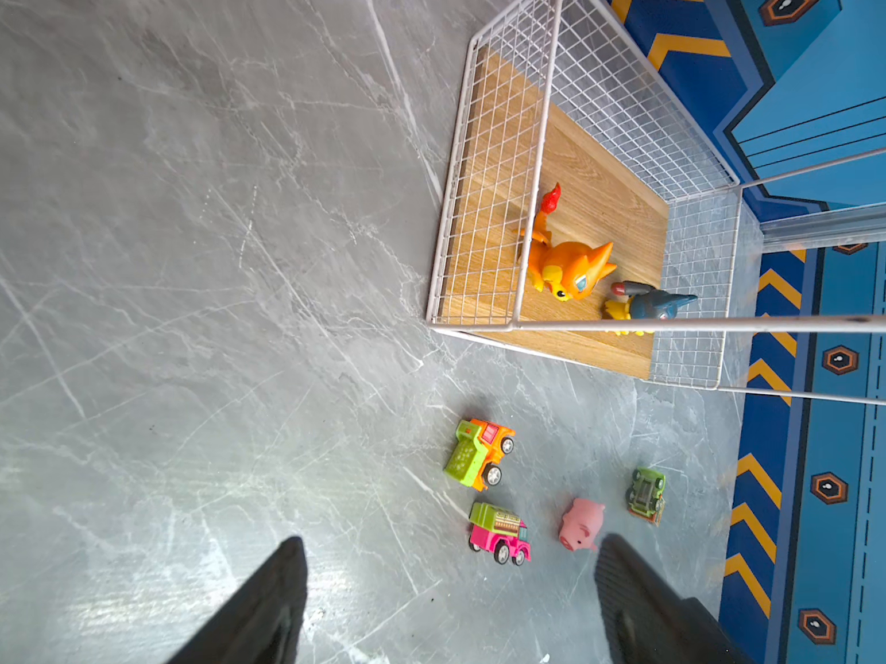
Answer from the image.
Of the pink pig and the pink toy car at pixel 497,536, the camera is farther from the pink pig.
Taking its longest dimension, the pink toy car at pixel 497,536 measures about 1.9 inches.
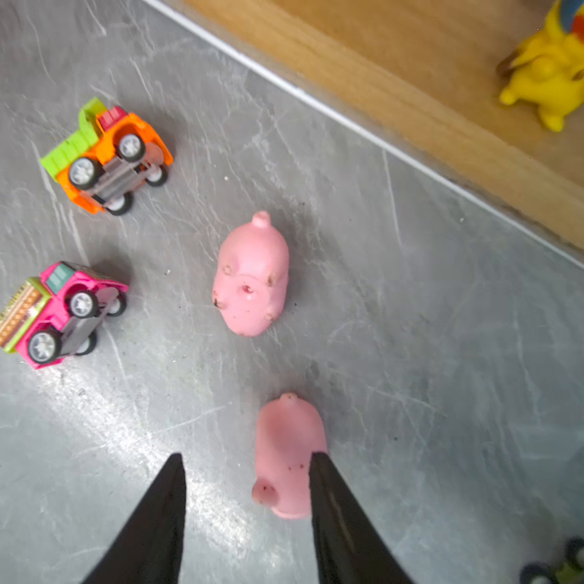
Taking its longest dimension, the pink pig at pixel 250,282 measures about 2.0 inches.
